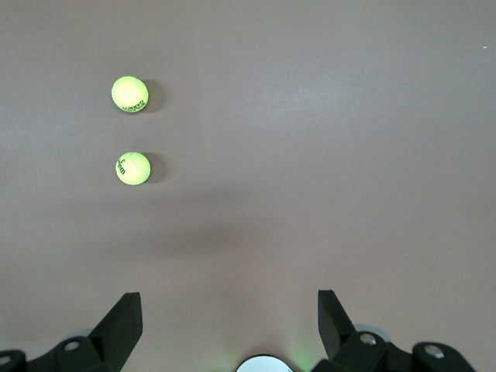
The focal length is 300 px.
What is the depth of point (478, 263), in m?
0.679
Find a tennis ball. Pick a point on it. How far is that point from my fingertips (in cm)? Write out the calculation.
Where the fingertips would meet: pixel (230, 296), depth ≈ 16.4 cm
Tennis ball: pixel (129, 92), depth ≈ 56.7 cm
Forward = object depth − fingertip depth = 56.7 − 16.4 = 40.3 cm
Right of the fingertips ≈ -21.7 cm
Down from the fingertips ≈ -24.0 cm
Distance = √(forward² + right² + down²) = √(40.3² + (-21.7)² + (-24.0)²) = 51.7 cm
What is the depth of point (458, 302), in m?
0.694
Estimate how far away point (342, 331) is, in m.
0.114
